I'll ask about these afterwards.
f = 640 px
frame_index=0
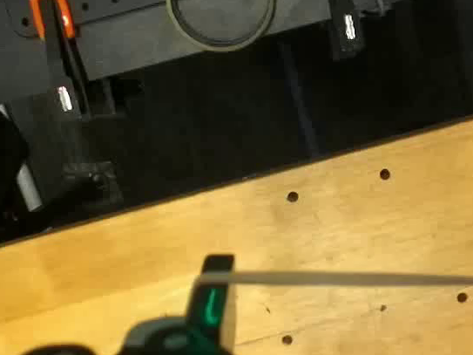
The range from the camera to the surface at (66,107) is fifty-seven centimetres.
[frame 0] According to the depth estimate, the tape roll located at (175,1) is fifty-six centimetres from the camera.
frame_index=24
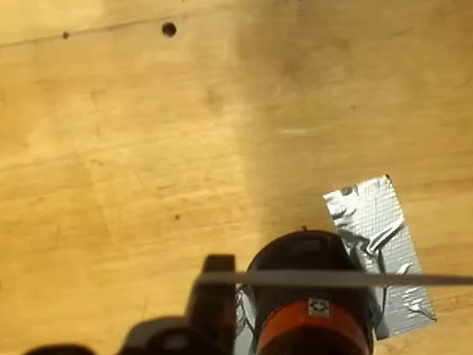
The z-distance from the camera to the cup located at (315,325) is thirty-seven centimetres.
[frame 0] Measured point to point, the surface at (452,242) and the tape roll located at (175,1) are thirty-two centimetres apart.
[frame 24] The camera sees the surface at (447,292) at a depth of forty-seven centimetres.
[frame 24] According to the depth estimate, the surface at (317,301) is thirty-nine centimetres from the camera.
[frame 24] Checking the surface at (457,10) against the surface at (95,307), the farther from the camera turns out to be the surface at (95,307).
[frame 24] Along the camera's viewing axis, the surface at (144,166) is forty-six centimetres out.
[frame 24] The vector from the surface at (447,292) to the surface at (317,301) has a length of thirteen centimetres.
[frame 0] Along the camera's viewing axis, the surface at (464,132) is fifty-two centimetres out.
